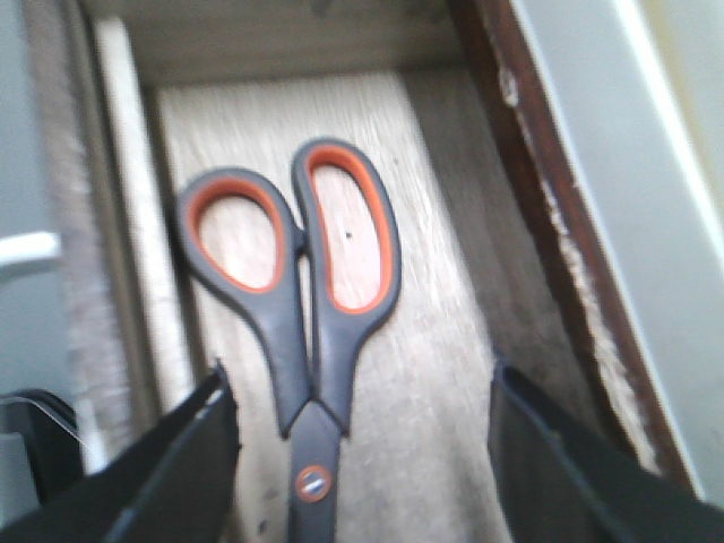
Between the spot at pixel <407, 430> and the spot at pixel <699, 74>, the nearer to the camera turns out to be the spot at pixel <699, 74>.
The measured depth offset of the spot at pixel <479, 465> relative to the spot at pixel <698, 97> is 0.084 m.
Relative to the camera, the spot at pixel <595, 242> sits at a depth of 0.119 m.
